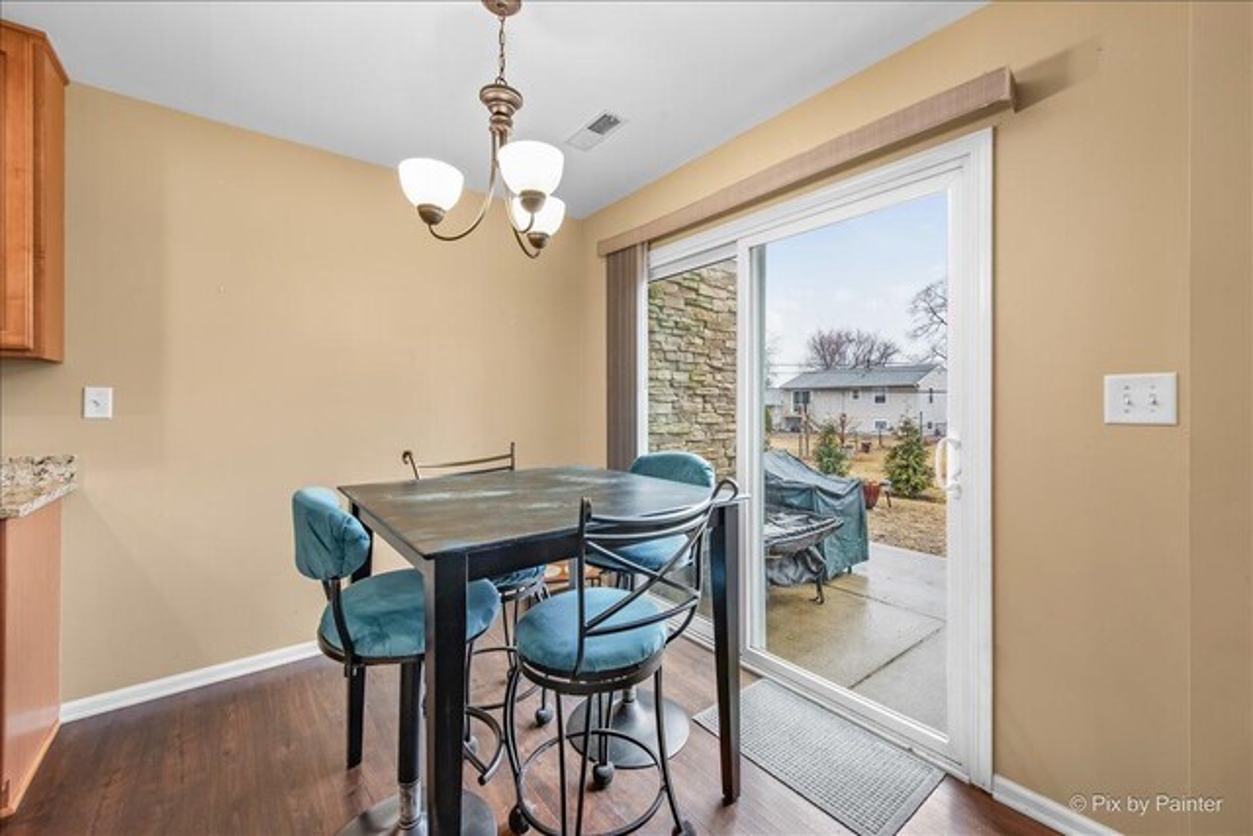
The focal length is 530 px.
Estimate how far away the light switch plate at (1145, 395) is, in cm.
137.7
